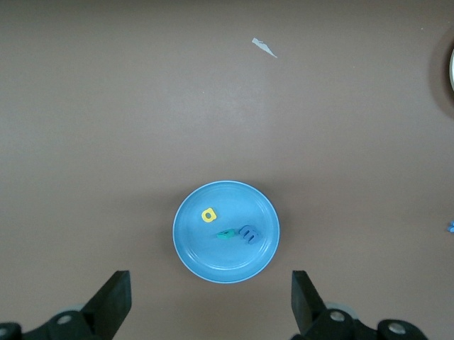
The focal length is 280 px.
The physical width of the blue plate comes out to 196 millimeters.
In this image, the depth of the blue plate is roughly 530 millimeters.
